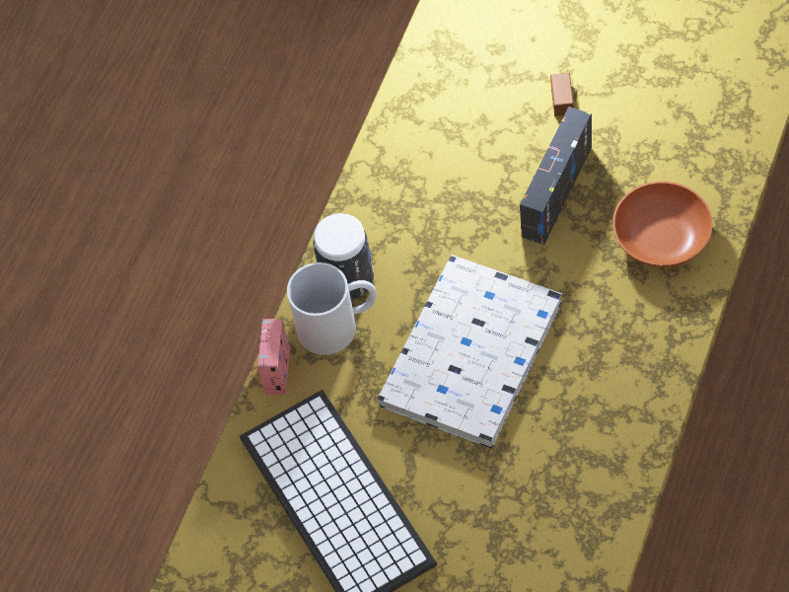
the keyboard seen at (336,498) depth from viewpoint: 2.7m.
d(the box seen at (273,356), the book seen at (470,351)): 0.3m.
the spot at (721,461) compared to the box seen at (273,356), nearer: The box seen at (273,356).
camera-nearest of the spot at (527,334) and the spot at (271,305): The spot at (527,334).
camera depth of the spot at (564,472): 2.7m.
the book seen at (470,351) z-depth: 2.8m.
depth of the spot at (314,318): 2.8m.
